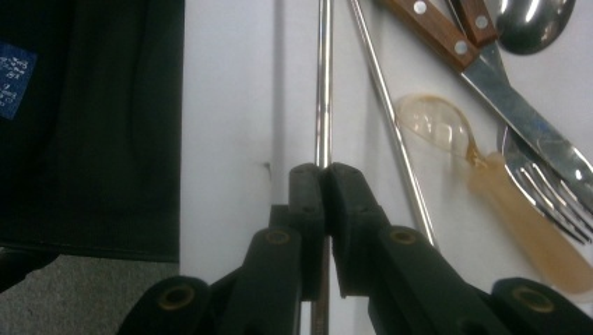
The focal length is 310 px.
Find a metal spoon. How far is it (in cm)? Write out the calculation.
Pixel: (532, 20)
Edge pixels: (497, 27), (564, 27)
Apparent size = 564 − 497 = 67 px
Actual size ≈ 3.2 cm
Depth = focal length × actual size ÷ apparent size = 310 × 3.2 ÷ 67 = 14.8 cm
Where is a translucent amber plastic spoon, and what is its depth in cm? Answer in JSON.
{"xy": [428, 115], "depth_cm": 15.6}
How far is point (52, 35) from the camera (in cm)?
20.4
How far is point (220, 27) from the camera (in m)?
0.158
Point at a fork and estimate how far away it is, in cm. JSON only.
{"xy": [544, 189], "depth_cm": 15.3}
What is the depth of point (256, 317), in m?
0.048
